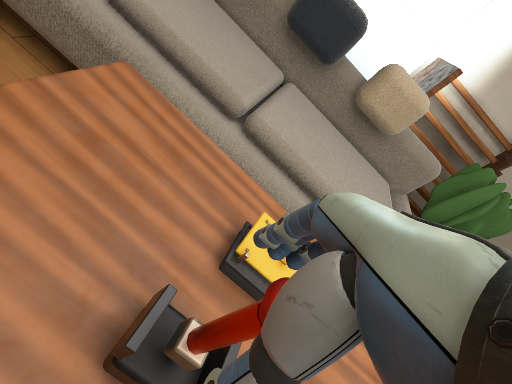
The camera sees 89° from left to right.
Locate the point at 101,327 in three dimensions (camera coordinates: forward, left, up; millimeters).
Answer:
(303, 178, -156)

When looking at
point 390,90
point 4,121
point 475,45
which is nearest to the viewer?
point 4,121

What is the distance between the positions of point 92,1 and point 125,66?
92.0 centimetres

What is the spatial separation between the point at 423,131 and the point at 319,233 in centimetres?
308.8

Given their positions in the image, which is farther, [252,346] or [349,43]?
[349,43]

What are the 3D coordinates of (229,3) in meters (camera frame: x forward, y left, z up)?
(1.825, 0.184, 1.312)

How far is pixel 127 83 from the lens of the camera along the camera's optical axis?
544 millimetres

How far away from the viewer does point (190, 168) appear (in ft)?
1.73

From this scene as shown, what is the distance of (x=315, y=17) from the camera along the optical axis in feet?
5.20

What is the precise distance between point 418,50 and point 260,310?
2777 millimetres

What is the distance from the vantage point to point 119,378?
0.28m

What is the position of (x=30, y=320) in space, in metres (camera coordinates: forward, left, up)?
(0.269, 0.232, -0.132)

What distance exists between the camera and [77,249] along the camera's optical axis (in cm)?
32.9

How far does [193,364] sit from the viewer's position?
0.25 m

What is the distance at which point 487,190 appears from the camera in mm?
1937

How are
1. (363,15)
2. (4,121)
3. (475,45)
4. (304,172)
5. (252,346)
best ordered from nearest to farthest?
1. (252,346)
2. (4,121)
3. (304,172)
4. (363,15)
5. (475,45)

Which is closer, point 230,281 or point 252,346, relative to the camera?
point 252,346

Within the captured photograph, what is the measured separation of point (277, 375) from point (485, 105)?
3.18 meters

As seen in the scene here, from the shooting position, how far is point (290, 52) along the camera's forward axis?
1864mm

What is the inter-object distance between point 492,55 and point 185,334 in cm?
306.0

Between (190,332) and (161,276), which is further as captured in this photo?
(161,276)

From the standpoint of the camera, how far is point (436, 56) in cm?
228.8

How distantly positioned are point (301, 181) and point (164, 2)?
1.14 meters
